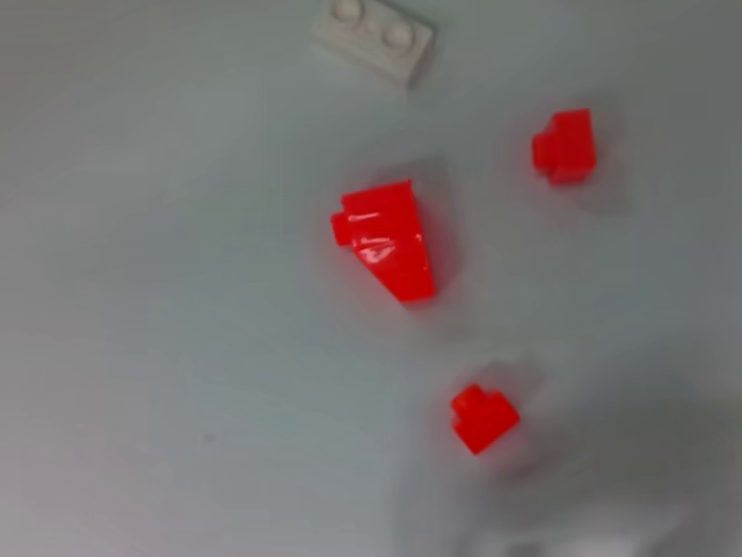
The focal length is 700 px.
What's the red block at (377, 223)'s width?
The red block at (377, 223) is approximately 0.7 inches in width.

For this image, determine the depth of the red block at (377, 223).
The distance between the lens and the red block at (377, 223) is 7.3 inches.

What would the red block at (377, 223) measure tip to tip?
The estimated length of the red block at (377, 223) is 1.1 inches.

